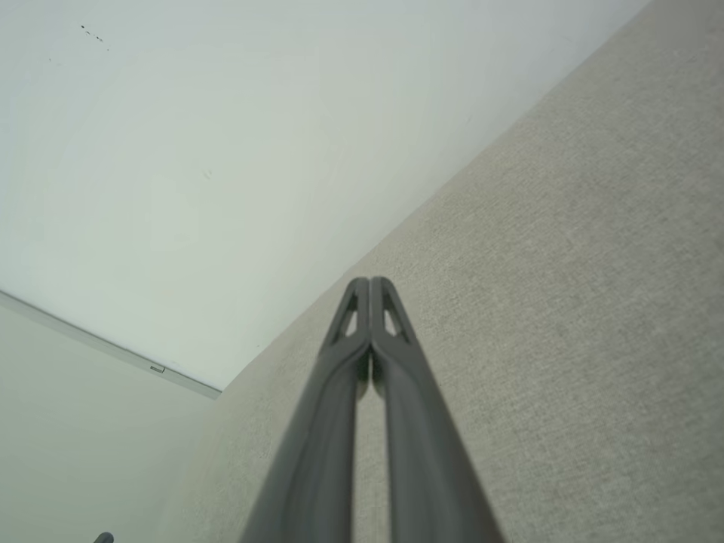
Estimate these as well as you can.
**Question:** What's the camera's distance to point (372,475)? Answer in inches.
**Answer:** 10.1 inches

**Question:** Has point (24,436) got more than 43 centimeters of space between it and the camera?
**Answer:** Yes

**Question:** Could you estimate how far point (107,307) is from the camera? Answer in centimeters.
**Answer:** 91.9 centimeters

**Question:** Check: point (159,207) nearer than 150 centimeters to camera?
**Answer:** Yes

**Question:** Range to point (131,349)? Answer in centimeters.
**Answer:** 102.0 centimeters

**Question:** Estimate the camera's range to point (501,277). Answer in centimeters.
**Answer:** 26.1 centimeters

